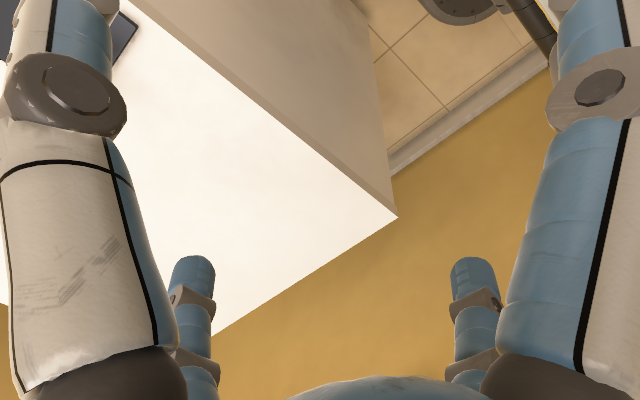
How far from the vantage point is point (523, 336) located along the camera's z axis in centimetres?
4.7

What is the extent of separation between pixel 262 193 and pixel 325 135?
0.128m

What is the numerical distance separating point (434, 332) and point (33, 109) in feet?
3.705

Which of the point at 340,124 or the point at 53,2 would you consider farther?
the point at 340,124

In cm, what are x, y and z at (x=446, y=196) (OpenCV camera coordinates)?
(39.3, -1.1, 132.2)

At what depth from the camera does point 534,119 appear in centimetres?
122.3

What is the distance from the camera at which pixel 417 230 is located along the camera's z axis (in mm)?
1336

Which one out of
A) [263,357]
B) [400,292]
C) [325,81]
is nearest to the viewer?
[325,81]

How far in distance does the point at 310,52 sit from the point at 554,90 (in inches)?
30.08

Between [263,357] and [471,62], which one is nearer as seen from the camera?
[471,62]

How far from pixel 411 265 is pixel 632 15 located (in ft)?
4.098

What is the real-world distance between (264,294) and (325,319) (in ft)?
2.208

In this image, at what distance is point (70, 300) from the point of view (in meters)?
0.045

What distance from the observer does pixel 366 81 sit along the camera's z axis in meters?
0.941

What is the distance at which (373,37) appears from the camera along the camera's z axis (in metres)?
1.351

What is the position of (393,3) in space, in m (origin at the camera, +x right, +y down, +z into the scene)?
(0.221, -0.592, 1.281)

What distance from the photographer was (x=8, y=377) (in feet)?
6.492

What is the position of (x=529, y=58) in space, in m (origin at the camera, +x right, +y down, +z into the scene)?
(0.667, -0.450, 1.353)

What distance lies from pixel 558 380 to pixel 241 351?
1.817 meters

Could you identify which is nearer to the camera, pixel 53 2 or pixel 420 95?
pixel 53 2

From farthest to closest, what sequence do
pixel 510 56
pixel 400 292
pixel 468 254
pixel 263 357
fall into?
pixel 263 357 → pixel 510 56 → pixel 400 292 → pixel 468 254

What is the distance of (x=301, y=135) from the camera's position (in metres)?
0.579

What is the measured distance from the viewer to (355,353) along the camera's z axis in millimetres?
1244
